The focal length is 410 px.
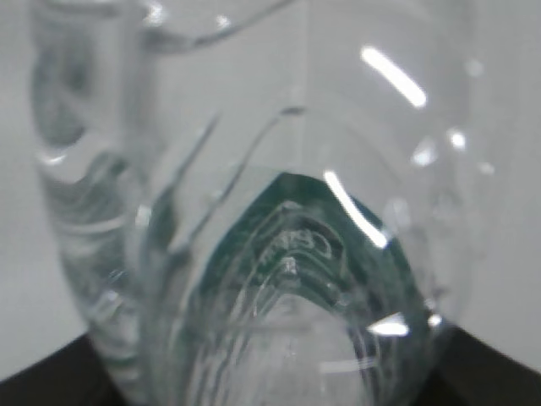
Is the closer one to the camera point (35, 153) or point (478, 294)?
point (35, 153)

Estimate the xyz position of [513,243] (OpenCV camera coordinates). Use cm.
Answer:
(20.5, 4.7, 35.6)

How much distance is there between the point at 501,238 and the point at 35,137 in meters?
0.36

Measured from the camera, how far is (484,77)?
0.37 metres

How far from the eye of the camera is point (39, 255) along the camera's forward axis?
255 millimetres

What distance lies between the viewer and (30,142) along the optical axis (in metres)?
0.23

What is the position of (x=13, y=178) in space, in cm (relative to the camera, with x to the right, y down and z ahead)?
(-13.8, -0.5, 22.4)

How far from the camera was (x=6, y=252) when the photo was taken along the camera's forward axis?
0.753 feet

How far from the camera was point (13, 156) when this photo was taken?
220mm

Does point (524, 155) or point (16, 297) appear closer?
point (16, 297)

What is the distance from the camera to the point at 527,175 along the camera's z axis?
357 mm

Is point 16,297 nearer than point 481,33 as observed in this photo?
Yes

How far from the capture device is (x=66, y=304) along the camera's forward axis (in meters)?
0.29

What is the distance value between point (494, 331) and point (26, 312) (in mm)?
348

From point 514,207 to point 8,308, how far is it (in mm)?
380

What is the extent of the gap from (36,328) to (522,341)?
1.192ft

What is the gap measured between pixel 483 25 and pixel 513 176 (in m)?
0.14

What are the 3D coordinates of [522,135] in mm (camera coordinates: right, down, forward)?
(215, -45, 360)

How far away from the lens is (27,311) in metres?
0.26

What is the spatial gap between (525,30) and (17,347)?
45.4cm

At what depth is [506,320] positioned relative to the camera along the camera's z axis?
35.1 centimetres
